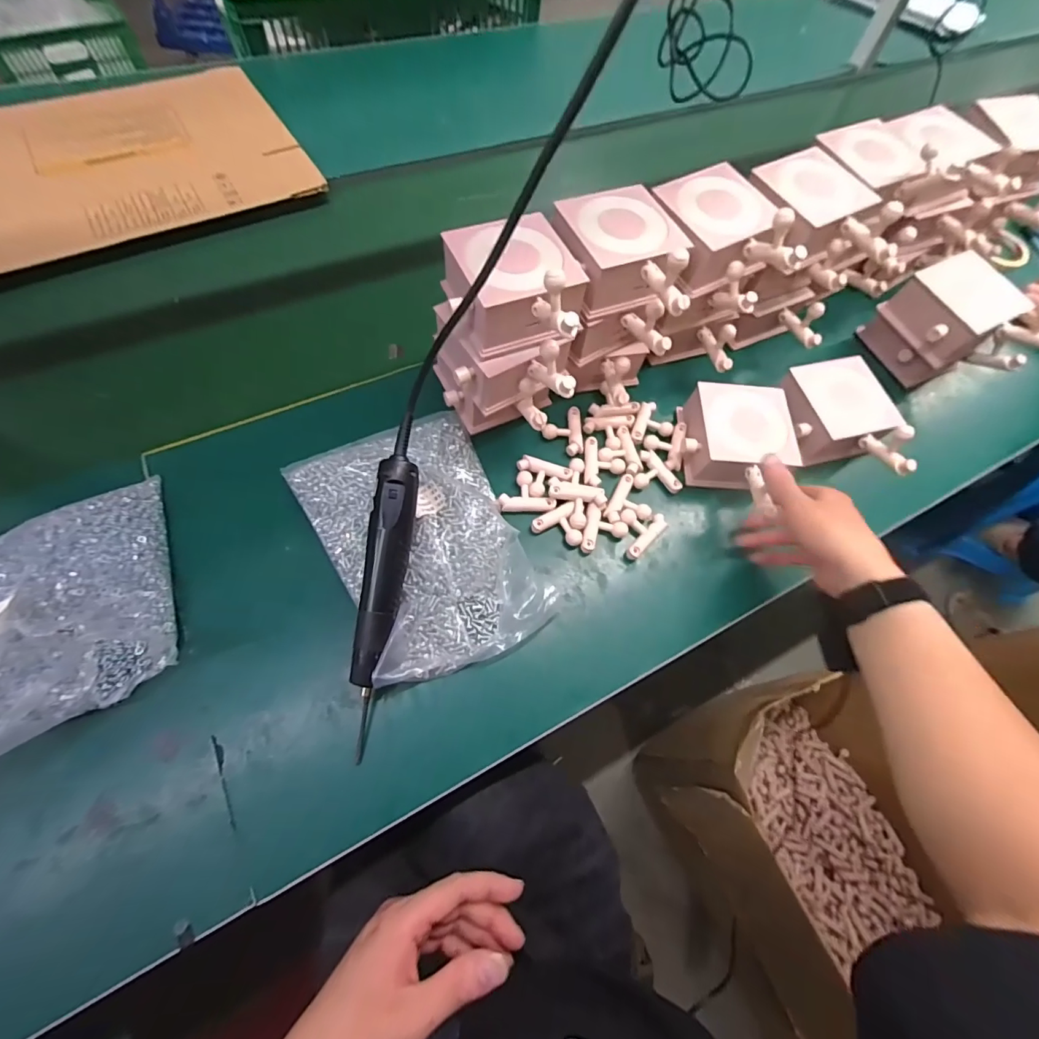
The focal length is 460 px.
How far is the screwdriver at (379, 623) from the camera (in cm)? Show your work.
Edge pixels: (400, 456), (358, 764)
True span across the line of sight ≈ 27.5 cm
Span in the image = √((400 − 358)² + (764 − 456)²) = 311 px
Distance = focal length × true span / span in the image = 460 × 27.5 / 311 = 40.7 cm
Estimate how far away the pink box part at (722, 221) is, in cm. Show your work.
Edge pixels: (712, 166), (751, 275)
True span across the line of sight ≈ 11.9 cm
Span in the image = √((751 − 712)² + (275 − 166)²) = 116 px
Distance = focal length × true span / span in the image = 460 × 11.9 / 116 = 47.2 cm
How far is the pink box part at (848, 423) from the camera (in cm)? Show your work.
Edge pixels: (793, 427), (913, 428)
True span across the line of sight ≈ 14.0 cm
Span in the image = √((913 − 793)² + (428 − 427)²) = 120 px
Distance = focal length × true span / span in the image = 460 × 14.0 / 120 = 53.7 cm
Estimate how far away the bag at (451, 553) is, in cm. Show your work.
Edge pixels: (379, 432), (479, 663)
True span across the line of sight ≈ 25.1 cm
Span in the image = √((479 − 379)² + (663 − 432)²) = 252 px
Distance = focal length × true span / span in the image = 460 × 25.1 / 252 = 45.8 cm
